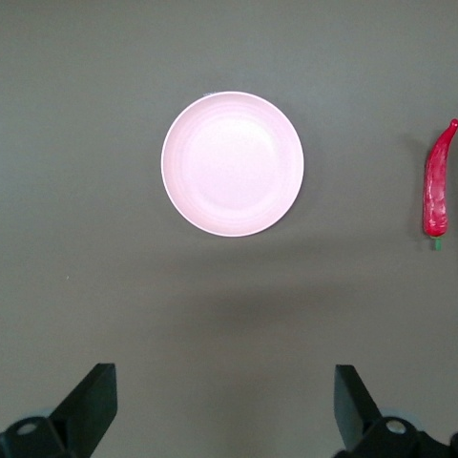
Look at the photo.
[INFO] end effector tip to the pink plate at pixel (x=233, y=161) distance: 15.7 inches
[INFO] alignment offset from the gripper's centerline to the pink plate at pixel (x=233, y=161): left: 0.6 inches; up: 5.2 inches
